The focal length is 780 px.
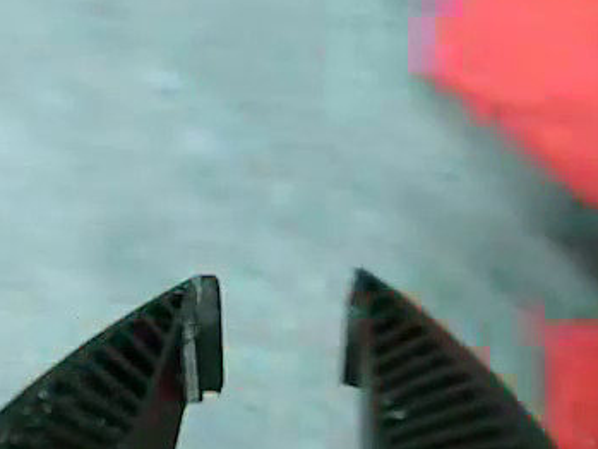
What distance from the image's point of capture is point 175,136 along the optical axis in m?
0.210

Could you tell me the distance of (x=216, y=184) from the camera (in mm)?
212

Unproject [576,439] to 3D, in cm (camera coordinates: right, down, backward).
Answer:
(7.2, 5.6, -21.5)

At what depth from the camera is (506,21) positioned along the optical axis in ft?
0.649

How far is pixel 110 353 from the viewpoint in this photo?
10.8 centimetres

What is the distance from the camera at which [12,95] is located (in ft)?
0.699

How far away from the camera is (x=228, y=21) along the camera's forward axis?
201 mm

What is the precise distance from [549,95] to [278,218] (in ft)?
0.250

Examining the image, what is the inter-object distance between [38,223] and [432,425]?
0.156 metres

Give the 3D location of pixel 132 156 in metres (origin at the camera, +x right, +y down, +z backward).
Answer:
(-0.046, -0.019, -0.213)

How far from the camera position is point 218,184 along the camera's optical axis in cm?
21.2

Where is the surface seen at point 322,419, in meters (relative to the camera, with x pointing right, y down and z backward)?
(0.007, 0.055, -0.229)

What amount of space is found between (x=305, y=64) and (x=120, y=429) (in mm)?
129

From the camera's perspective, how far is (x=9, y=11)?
0.682 ft

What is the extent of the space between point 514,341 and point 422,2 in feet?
0.313

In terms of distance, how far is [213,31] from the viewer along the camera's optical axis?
7.97 inches

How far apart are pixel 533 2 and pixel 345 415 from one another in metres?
0.122
